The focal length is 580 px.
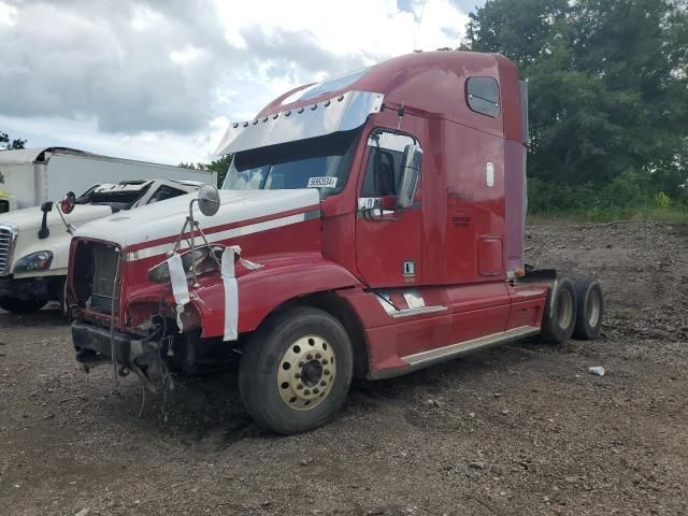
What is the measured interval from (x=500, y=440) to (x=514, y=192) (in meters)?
3.58

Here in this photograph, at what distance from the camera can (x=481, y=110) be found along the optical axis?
6.25 metres

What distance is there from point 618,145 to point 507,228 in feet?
58.5

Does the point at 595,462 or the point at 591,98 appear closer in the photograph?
the point at 595,462

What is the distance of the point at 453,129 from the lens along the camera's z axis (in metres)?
5.80

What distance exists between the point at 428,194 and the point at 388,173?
2.05 feet

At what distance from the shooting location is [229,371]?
509 cm

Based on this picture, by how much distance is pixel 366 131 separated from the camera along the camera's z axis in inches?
195

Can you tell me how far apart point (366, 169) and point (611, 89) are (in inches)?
841

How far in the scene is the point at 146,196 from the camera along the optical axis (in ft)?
30.7

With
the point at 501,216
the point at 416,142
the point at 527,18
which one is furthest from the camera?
the point at 527,18

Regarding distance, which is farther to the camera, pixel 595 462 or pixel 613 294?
pixel 613 294

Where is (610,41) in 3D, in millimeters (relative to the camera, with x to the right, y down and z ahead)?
(10625, -8650, 23219)

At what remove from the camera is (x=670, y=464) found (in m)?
3.86

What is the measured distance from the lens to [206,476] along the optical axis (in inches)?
142

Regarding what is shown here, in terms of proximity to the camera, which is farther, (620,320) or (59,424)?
(620,320)

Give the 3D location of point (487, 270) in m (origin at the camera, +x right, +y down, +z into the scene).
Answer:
(1.58, 0.14, 6.38)

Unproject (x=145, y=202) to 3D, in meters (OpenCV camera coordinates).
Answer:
(-3.14, -0.88, 9.21)

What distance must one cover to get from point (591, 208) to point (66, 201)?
18.4 m

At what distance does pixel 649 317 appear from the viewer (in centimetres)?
931

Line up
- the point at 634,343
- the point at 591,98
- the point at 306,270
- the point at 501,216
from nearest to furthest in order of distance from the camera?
the point at 306,270
the point at 501,216
the point at 634,343
the point at 591,98

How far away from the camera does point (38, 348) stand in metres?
7.12

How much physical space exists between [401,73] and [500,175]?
1.90 meters
